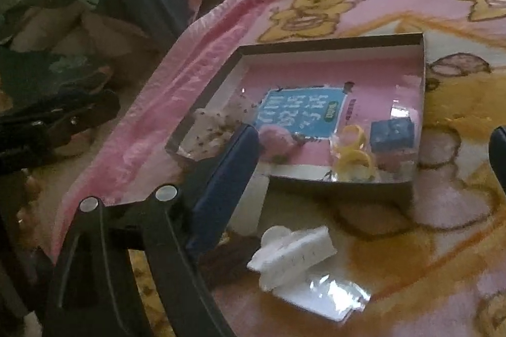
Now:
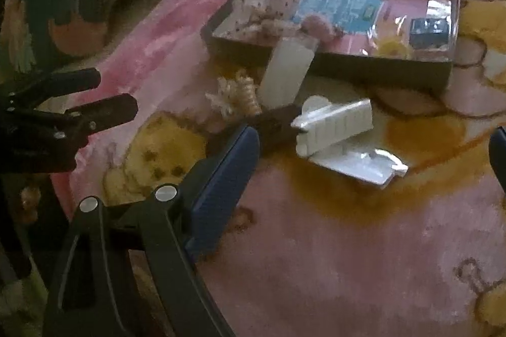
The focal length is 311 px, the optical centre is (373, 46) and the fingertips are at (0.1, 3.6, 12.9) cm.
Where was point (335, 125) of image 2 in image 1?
[292, 261]
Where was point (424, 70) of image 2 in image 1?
[385, 190]
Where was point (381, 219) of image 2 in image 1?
out of view
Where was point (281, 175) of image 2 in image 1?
[251, 300]
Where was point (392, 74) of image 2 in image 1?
[351, 194]
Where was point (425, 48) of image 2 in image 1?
[390, 152]
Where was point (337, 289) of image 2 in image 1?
out of view
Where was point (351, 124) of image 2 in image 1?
[310, 256]
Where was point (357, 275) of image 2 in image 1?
out of view
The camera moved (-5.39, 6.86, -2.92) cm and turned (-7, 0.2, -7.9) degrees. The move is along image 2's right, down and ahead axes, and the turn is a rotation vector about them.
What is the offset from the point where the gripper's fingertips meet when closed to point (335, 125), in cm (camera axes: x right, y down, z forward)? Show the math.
Match in image 1: (292, 261)
Lens distortion: too large to triangulate
Estimated depth ≈ 24.0 cm
Right of the camera ≈ -3.0 cm
Down from the camera ≈ 6.3 cm
From the fingertips = (right, down, depth) - fingertips = (-3.0, 6.3, 24.0) - (0.1, 3.6, 12.9) = (-3.1, 2.7, 11.1) cm
Between the fingers? no
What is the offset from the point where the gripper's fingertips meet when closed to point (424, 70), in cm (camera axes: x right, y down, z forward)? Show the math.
Match in image 1: (385, 190)
Lens distortion: too large to triangulate
Estimated depth ≈ 28.5 cm
Right of the camera = (x - centre x) · depth / focal length = (424 - 373) · 28.5 / 311 = 4.7 cm
Down from the camera = (y - centre y) · depth / focal length = (70 - 46) · 28.5 / 311 = 2.2 cm
From the fingertips = (right, down, depth) - fingertips = (4.7, 2.2, 28.5) - (0.1, 3.6, 12.9) = (4.6, -1.4, 15.6) cm
Between the fingers? no
